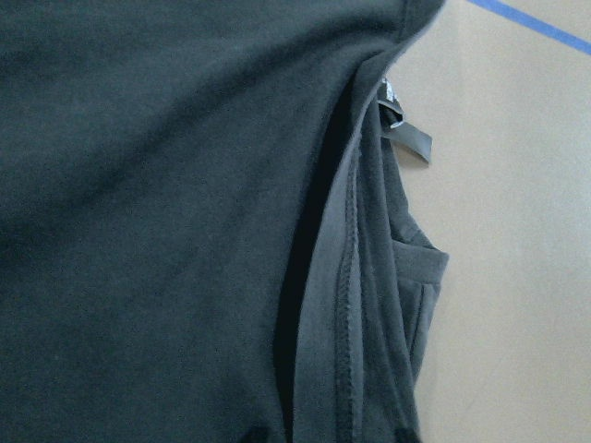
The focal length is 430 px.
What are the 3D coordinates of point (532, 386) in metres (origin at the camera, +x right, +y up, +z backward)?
(0.126, -0.089, -0.228)

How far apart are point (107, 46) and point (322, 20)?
0.304ft

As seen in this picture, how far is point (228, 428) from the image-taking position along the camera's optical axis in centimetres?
15.4

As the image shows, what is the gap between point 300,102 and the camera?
0.605 ft

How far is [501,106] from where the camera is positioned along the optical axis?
0.26 meters

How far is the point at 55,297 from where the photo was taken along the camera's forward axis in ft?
0.46

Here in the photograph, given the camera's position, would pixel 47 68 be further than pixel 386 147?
No

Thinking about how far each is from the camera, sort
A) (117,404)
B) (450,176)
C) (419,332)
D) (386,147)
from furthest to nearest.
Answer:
(450,176)
(386,147)
(419,332)
(117,404)

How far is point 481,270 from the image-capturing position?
8.93 inches

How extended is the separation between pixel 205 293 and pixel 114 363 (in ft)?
0.12

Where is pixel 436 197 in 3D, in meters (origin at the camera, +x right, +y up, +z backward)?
(0.072, 0.012, -0.222)

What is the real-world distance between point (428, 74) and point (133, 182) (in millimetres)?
167

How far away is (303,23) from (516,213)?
15.9 cm

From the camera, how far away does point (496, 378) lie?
219 millimetres

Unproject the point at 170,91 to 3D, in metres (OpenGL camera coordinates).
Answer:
(-0.048, 0.048, -0.161)

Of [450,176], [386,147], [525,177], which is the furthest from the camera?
[525,177]

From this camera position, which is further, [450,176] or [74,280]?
[450,176]

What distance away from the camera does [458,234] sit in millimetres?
224

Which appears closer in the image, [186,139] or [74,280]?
[74,280]

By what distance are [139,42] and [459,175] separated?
16.9 centimetres

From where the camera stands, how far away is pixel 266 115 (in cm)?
18.0

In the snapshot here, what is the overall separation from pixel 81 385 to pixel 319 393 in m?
0.08

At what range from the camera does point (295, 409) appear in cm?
15.7
